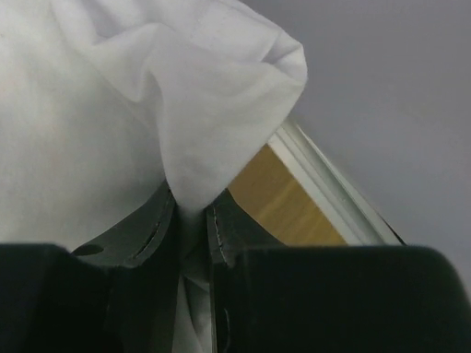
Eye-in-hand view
[request] Is the gripper pointing at the white cloth at pixel 83,72 tightly enough, meaning within 30 mm? (yes/no)
[reply] No
[request] Tell me the distance from the viewpoint to the white cloth at pixel 83,72. Answer in millimetres. A rough figure will do.
[reply] ~162 mm
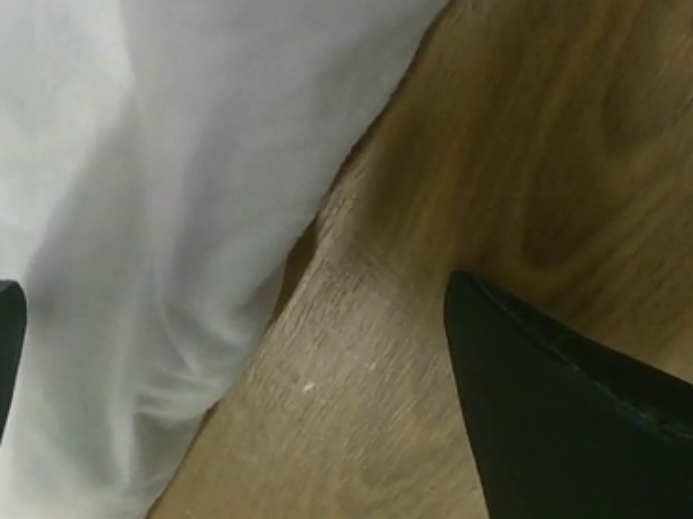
[request] Tell me the distance from the viewpoint to the white cloth at pixel 59,14. Answer in millimetres. A rough figure will do.
[reply] ~169 mm
